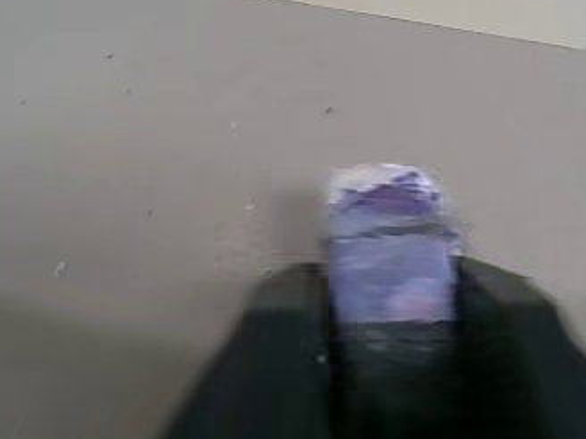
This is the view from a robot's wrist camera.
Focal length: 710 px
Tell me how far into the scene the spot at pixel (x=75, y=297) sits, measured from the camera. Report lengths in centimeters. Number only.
10.4
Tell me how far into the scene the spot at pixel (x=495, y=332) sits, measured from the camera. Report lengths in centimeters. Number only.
7.3
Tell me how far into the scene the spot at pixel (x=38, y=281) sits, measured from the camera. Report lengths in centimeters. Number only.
10.6
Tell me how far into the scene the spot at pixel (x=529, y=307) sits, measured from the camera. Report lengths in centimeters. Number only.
7.6
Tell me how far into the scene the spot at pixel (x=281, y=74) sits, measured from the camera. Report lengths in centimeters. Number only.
13.6
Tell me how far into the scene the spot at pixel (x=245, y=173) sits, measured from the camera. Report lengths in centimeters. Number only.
12.1
